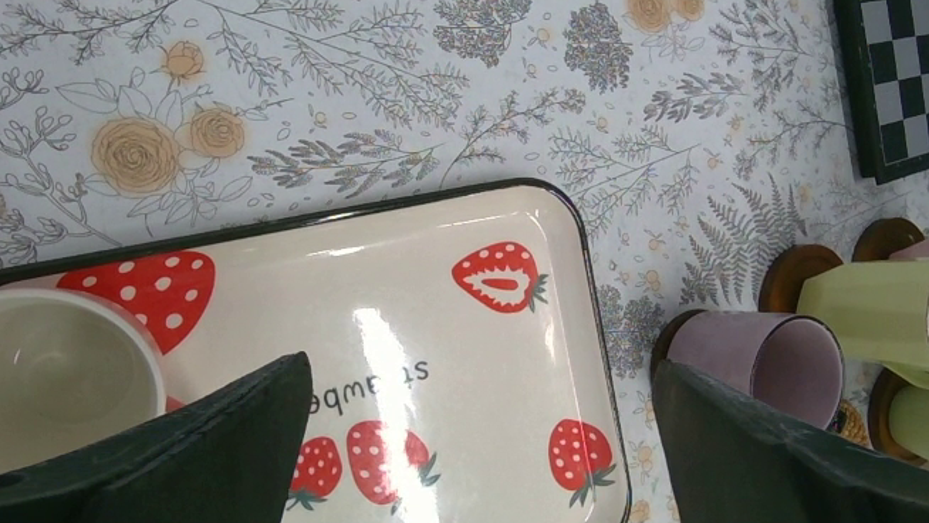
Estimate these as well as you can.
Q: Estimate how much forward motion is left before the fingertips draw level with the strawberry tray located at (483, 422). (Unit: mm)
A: For the fingertips to be even with the strawberry tray located at (483, 422), the arm must advance 112 mm.
